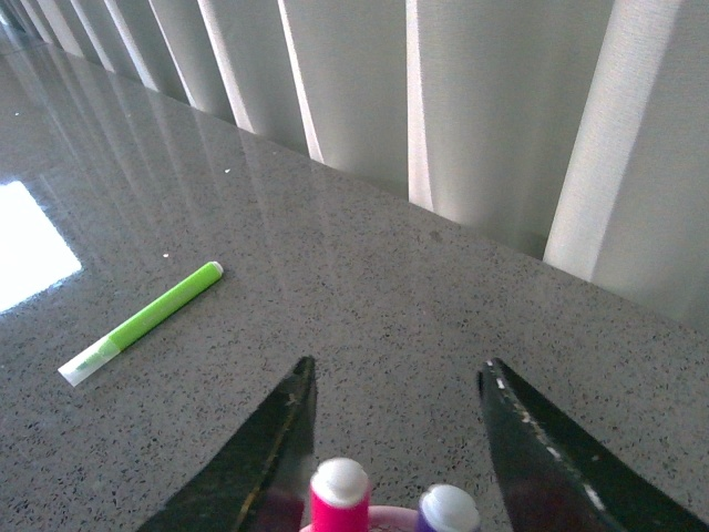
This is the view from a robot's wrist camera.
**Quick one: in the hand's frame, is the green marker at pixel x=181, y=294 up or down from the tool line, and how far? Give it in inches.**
4.7 inches down.

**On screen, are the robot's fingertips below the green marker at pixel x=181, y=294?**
Yes.

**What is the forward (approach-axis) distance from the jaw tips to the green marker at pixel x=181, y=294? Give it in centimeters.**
21.5 centimeters.

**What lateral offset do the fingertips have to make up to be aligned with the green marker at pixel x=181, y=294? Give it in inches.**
5.7 inches to the left.

